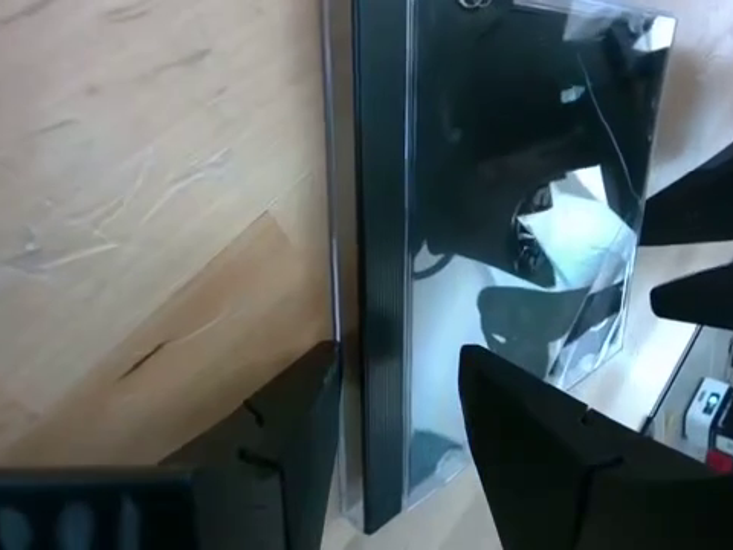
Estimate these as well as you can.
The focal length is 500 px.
Q: Point x=257, y=42 — depth (metres)?
A: 0.075 m
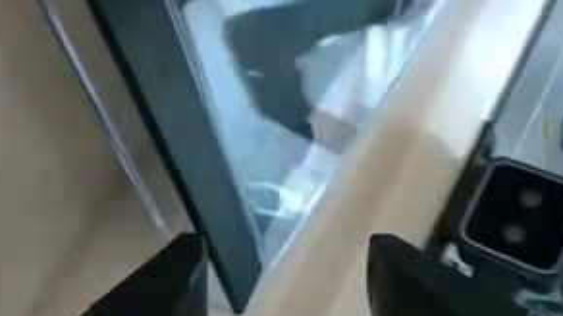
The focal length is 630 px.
Q: Point x=166, y=286 — depth (metres)?
A: 0.081 m
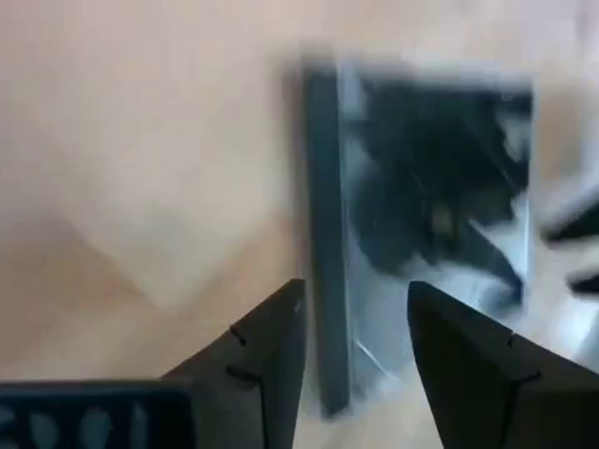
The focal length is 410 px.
Q: Point x=100, y=112 — depth (metres)?
A: 0.115 m
